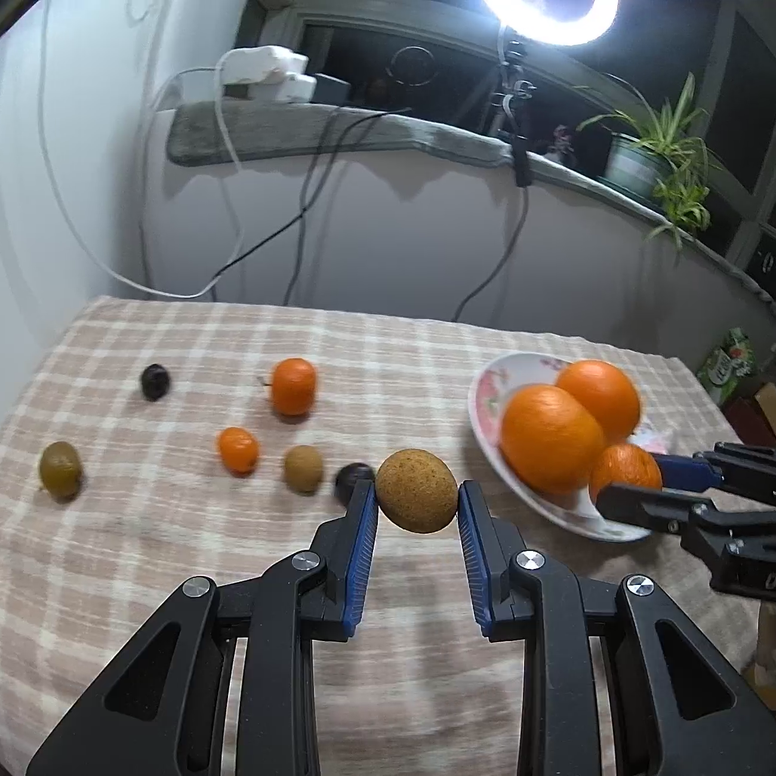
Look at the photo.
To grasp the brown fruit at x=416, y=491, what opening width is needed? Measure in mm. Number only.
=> 26
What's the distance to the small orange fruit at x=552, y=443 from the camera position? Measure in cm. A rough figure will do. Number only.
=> 19
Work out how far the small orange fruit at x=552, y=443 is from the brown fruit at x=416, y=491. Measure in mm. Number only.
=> 111
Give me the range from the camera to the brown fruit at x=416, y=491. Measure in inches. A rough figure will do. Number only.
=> 4
